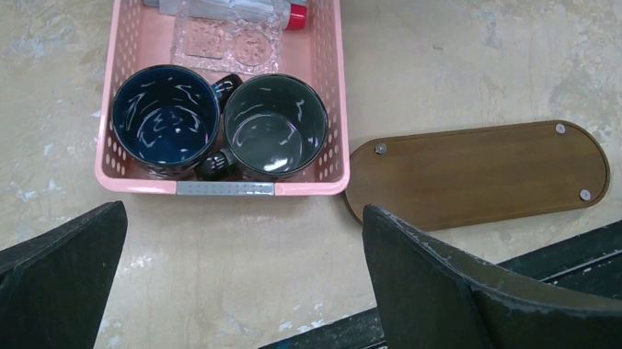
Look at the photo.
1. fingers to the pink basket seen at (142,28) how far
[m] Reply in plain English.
0.354 m.
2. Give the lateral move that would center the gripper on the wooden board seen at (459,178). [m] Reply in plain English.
About 0.213 m to the right, I think.
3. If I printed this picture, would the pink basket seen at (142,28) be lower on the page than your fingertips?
No.
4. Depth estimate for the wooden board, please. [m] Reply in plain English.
Looks like 0.413 m.
